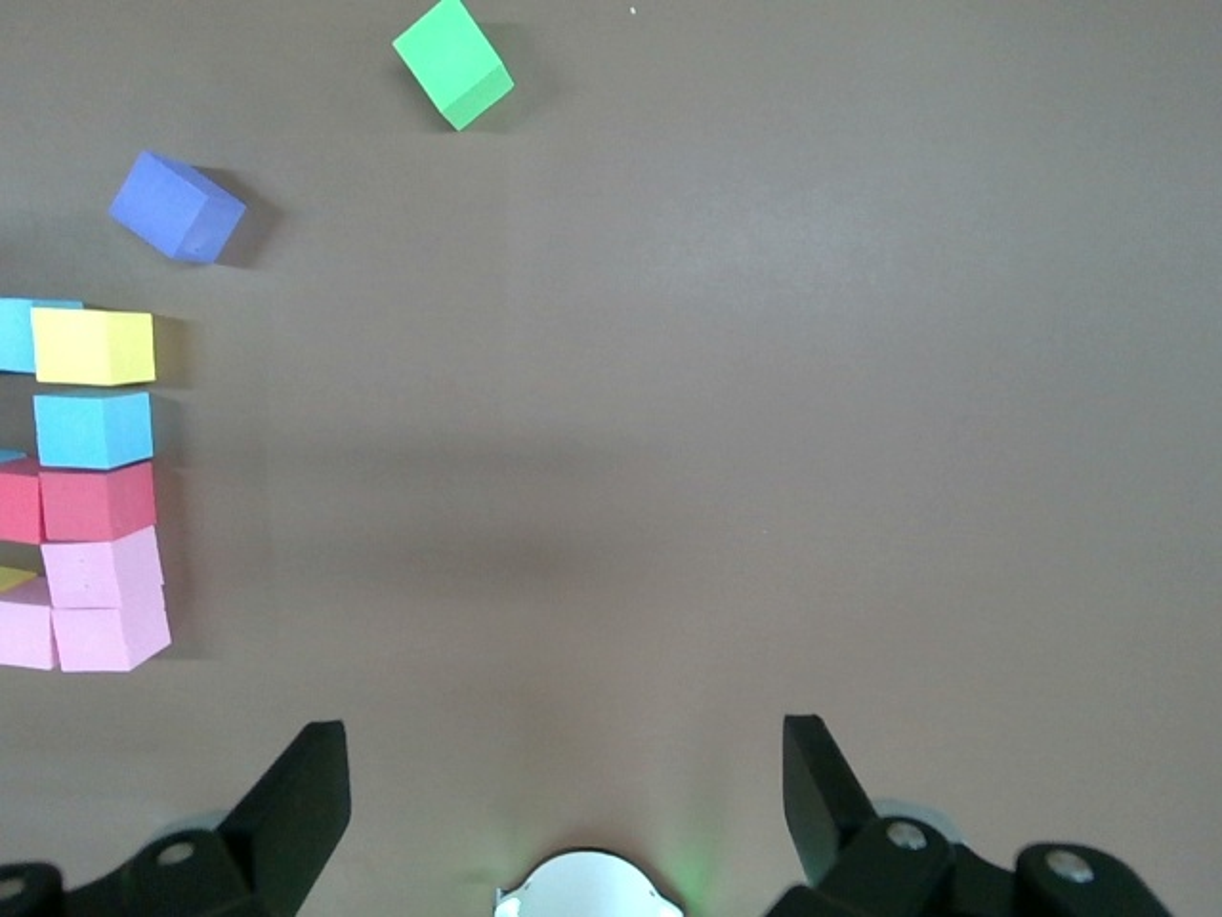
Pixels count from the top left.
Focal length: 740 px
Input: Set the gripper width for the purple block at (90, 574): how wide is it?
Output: 0.060 meters
